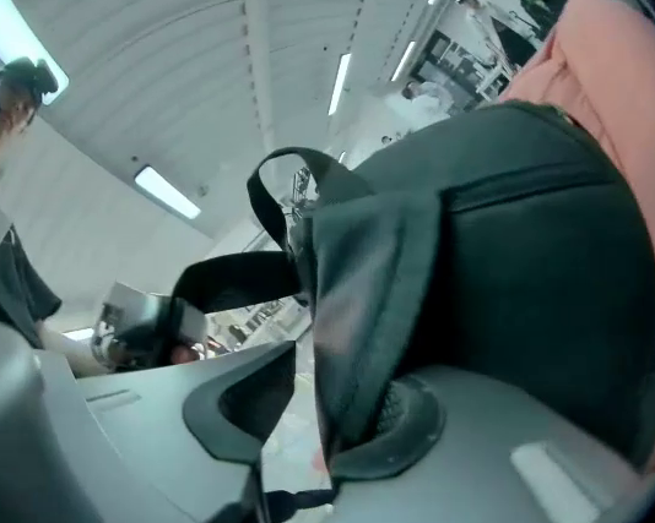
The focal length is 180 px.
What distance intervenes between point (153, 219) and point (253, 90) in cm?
223.1

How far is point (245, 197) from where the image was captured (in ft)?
12.548

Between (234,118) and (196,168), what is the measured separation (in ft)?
2.861

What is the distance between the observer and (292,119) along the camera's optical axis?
2.842 metres

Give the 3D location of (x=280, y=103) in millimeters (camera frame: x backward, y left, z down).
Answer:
(-2286, 707, -2477)

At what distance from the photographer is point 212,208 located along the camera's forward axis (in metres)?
3.082

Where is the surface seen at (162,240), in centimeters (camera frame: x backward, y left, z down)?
(-238.7, 270.6, -32.2)

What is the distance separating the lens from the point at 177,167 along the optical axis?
174.7 cm

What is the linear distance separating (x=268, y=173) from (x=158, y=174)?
2.608m

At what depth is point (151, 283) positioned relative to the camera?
280.5cm

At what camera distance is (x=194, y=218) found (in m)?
2.806

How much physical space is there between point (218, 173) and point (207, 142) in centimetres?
68.3

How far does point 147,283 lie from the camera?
2.689 m

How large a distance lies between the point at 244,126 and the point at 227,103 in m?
0.547

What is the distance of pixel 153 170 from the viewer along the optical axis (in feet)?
3.917

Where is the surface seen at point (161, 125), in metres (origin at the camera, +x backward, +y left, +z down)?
(-1.168, 1.650, -1.362)

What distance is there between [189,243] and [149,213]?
1411 mm

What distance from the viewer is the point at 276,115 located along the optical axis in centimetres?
246.8
